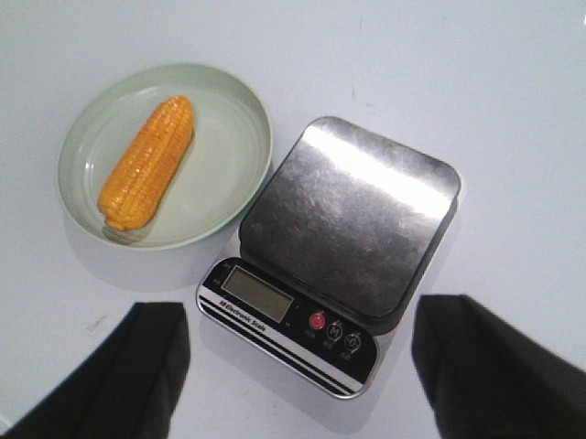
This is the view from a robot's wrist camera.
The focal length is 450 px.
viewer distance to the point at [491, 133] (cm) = 41.8
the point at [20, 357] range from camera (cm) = 36.4
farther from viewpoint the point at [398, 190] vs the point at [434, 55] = point at [434, 55]
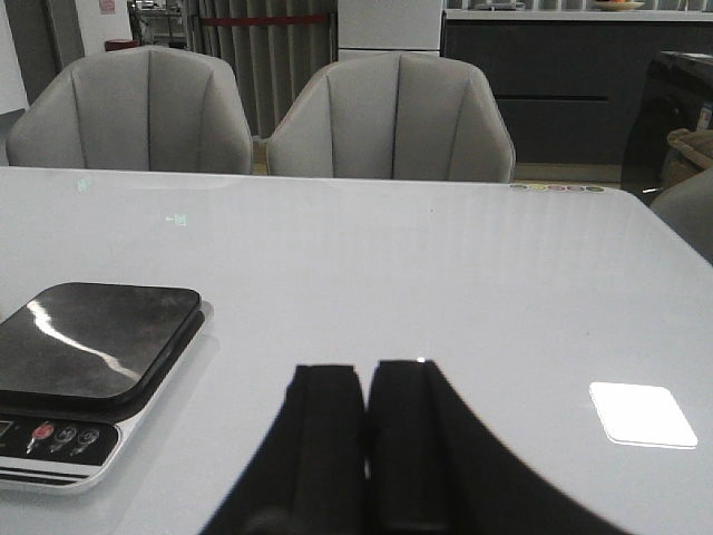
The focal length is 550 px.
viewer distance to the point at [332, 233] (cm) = 67.9
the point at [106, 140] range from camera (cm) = 117.9
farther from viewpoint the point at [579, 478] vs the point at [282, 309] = point at [282, 309]
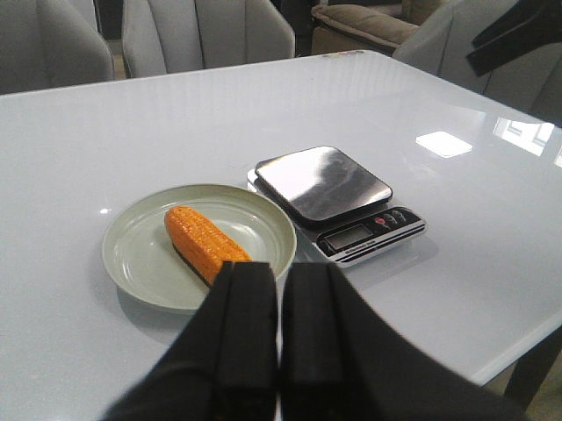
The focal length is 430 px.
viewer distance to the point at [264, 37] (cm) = 123.1
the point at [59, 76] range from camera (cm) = 101.8
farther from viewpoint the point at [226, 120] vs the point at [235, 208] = point at [226, 120]
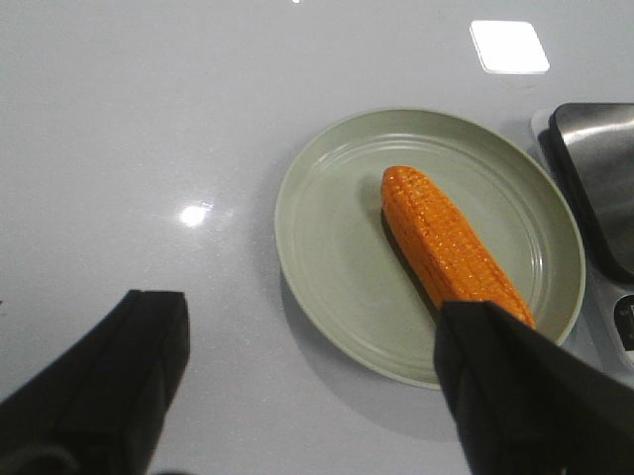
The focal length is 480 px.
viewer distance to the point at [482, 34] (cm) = 45.7
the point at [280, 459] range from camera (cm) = 26.2
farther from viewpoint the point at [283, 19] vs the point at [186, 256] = point at [283, 19]
